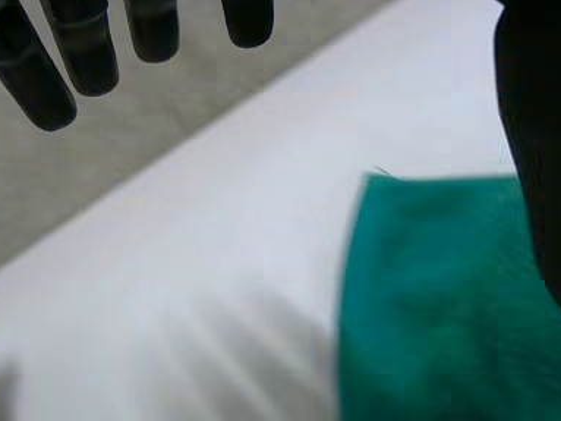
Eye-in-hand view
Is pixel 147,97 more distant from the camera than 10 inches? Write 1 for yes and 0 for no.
1
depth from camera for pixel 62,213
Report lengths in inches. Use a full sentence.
The distance between the lens and pixel 62,213 is 24.2 inches.
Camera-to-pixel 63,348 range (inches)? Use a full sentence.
In this image, the depth of pixel 63,348 is roughly 15.3 inches.
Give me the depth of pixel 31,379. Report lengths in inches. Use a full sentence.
Seen from the camera, pixel 31,379 lies at a depth of 14.7 inches.
